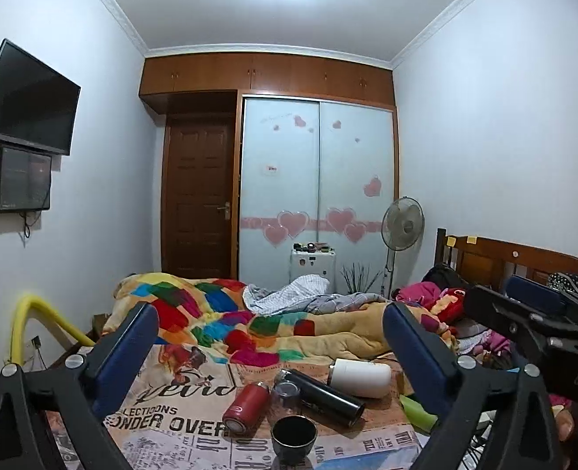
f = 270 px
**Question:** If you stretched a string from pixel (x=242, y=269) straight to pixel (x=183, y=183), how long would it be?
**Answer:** 4.1 ft.

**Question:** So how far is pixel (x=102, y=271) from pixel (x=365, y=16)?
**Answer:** 9.4 ft.

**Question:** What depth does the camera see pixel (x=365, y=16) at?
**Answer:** 5.1 ft.

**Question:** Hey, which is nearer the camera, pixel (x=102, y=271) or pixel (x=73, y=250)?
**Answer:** Pixel (x=73, y=250).

